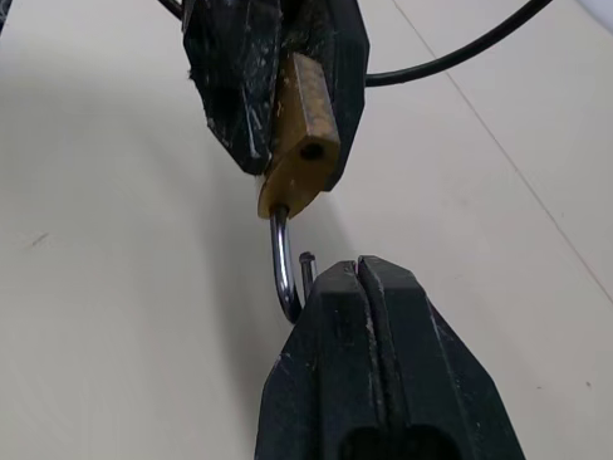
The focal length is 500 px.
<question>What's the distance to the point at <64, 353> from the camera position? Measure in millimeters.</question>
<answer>209 mm</answer>
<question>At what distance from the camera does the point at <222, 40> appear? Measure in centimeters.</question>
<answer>8.9 cm</answer>
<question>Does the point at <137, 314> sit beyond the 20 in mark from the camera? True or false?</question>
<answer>False</answer>
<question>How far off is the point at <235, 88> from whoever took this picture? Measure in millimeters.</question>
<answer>87 mm</answer>
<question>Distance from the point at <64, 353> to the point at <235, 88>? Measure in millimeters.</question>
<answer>170 mm</answer>
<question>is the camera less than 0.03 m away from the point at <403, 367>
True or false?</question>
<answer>False</answer>
